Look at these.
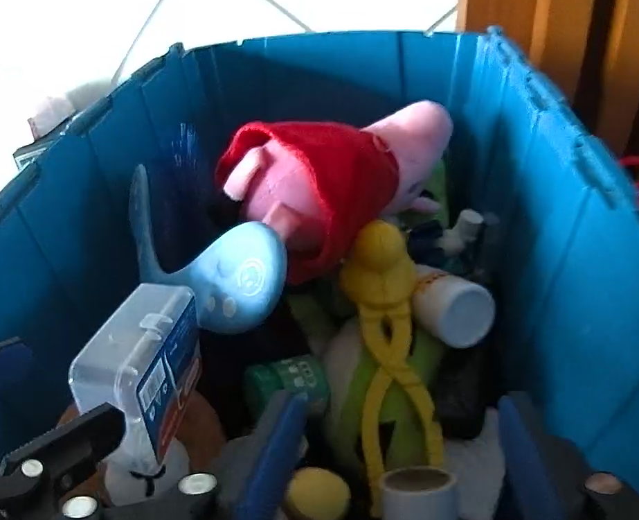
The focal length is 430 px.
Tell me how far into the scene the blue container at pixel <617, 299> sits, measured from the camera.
6.2 in.
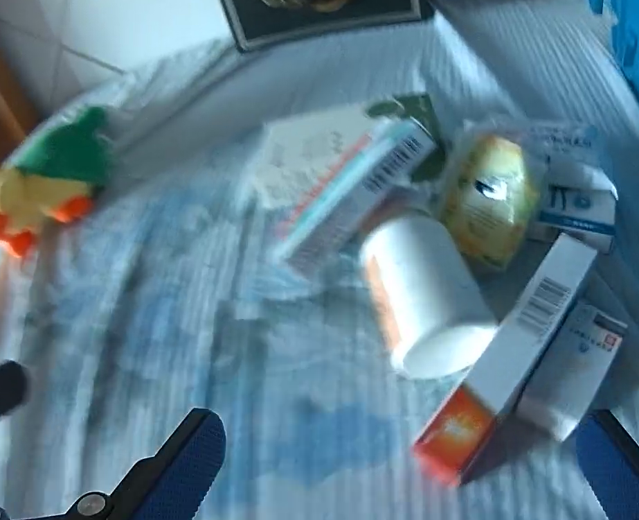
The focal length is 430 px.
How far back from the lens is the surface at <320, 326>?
9.9 in.
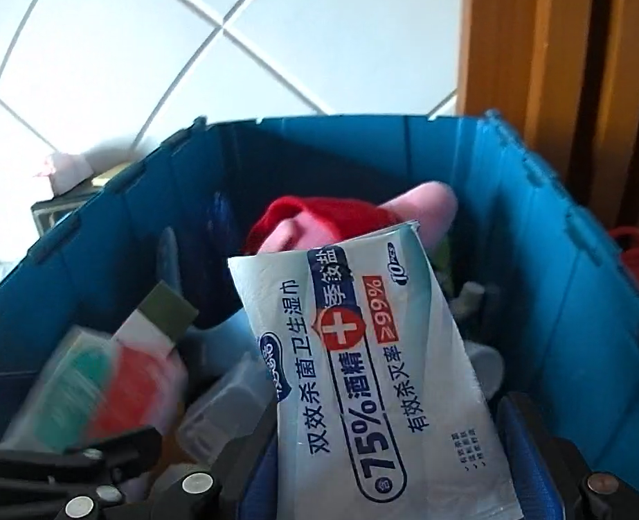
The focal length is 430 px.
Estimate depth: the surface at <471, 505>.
3.5 in.
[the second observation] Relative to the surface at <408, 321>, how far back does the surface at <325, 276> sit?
3.5 in.
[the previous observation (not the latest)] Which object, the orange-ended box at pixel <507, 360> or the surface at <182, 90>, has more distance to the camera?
The surface at <182, 90>.
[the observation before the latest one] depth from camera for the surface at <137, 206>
15.6 in.
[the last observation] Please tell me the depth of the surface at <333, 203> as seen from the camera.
12.5 in.
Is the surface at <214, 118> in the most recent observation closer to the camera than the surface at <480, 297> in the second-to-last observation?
No.
